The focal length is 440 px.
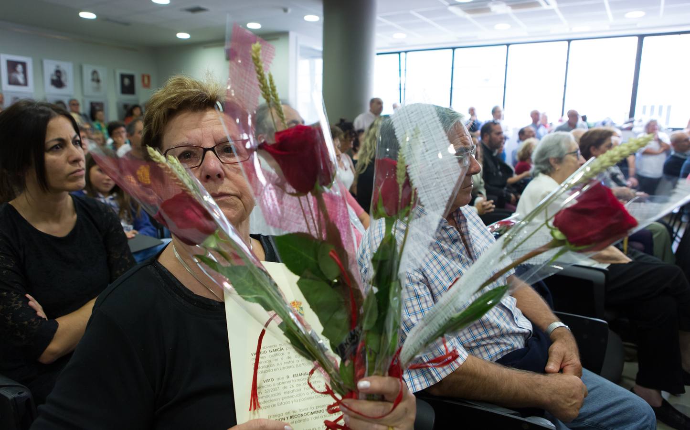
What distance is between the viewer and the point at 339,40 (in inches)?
264

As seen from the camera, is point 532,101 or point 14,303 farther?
point 532,101

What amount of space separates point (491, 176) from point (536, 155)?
1975 millimetres

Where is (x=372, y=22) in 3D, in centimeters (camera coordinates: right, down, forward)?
(43, -299, 681)

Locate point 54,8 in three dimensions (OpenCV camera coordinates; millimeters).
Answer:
(-5099, -3619, 7715)

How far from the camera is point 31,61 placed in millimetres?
9469

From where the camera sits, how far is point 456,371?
115 cm

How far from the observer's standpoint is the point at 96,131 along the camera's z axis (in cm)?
800

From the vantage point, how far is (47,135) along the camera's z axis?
5.40ft

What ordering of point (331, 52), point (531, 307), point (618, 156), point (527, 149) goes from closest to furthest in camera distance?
point (618, 156) < point (531, 307) < point (527, 149) < point (331, 52)

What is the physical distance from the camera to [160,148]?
1.05 meters

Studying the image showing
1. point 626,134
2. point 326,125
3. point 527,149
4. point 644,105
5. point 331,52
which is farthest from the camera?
point 644,105

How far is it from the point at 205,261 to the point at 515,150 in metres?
9.60

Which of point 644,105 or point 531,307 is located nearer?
point 531,307

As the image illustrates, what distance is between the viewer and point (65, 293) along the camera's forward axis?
59.8 inches

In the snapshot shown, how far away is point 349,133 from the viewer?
5.20 metres

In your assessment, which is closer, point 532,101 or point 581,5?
point 581,5

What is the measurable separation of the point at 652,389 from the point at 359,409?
239cm

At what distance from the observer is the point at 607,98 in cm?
955

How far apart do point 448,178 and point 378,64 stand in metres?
10.3

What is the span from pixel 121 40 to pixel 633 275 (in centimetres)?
1200

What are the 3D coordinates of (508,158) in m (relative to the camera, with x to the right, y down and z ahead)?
(3.76, -1.30, 10.08)

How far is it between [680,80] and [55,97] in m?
13.1
